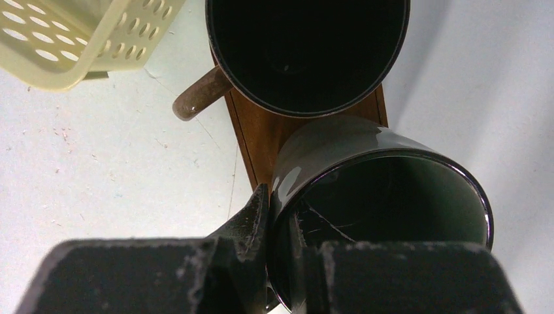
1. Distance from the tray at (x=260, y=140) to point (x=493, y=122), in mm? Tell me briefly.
Best guess: 184 millimeters.
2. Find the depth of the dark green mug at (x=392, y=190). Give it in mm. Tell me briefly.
The camera is 177 millimeters from the dark green mug at (x=392, y=190).
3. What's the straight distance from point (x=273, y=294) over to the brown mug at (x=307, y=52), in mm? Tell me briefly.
My estimate is 133 millimeters.
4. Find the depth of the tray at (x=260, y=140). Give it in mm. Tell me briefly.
Maybe 188 millimeters.
